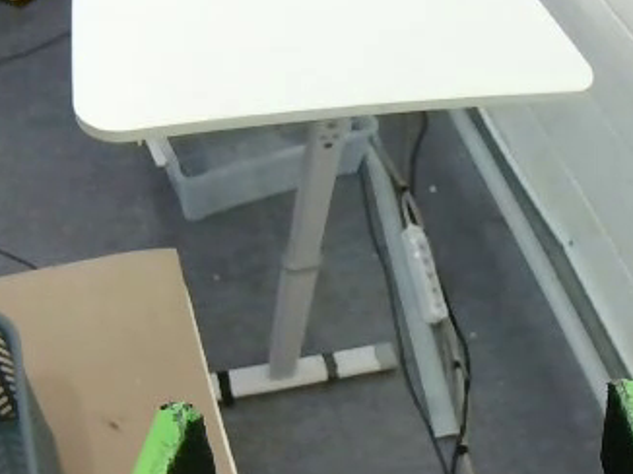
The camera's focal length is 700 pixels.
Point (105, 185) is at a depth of 176.7 cm.
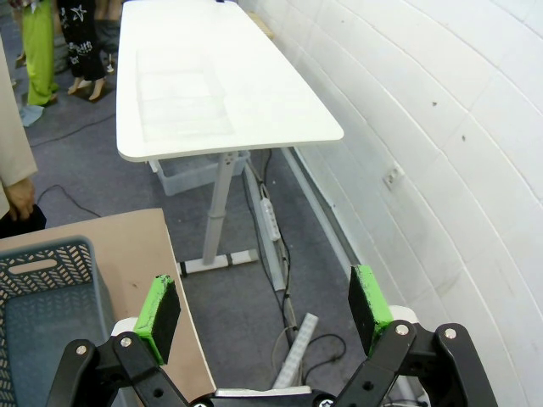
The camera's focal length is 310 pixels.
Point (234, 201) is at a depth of 174.7 cm.
